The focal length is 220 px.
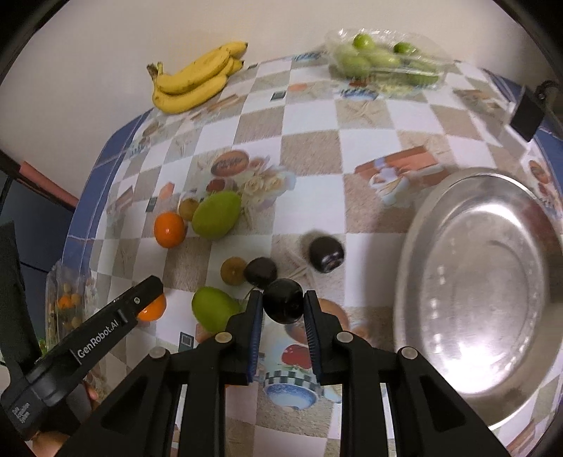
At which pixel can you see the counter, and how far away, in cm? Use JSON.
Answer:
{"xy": [310, 148], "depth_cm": 21.7}

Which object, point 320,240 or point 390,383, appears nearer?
point 390,383

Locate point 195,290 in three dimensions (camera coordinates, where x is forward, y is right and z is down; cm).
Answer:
(20.7, -8.8, 5.0)

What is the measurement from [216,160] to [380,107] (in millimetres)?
220

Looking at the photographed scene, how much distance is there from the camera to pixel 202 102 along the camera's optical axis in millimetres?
326

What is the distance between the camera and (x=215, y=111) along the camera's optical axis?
29.9cm

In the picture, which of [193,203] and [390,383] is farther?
[193,203]

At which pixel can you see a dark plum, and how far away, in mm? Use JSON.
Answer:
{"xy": [283, 305], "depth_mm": 111}

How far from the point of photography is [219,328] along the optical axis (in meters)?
0.16

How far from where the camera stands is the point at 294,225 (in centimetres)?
19.7

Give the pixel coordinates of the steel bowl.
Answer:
(493,281)

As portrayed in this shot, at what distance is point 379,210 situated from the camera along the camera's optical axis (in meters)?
0.18

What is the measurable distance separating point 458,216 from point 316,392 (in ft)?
0.64

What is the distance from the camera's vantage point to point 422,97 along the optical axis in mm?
197

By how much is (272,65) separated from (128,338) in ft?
1.69

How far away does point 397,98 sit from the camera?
207 mm

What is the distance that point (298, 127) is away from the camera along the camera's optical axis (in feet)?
0.76

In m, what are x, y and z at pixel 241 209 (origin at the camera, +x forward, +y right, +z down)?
(0.220, -0.040, -0.034)

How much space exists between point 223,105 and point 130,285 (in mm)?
315

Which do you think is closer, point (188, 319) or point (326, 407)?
point (326, 407)
